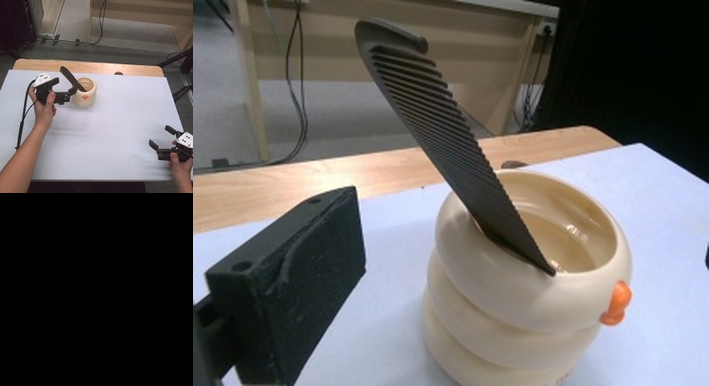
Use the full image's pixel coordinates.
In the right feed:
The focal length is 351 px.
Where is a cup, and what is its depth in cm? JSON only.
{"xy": [527, 314], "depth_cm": 14.8}
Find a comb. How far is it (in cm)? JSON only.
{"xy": [439, 136], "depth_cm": 10.7}
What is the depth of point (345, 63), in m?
1.316
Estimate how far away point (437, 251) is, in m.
0.172
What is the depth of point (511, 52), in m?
1.691
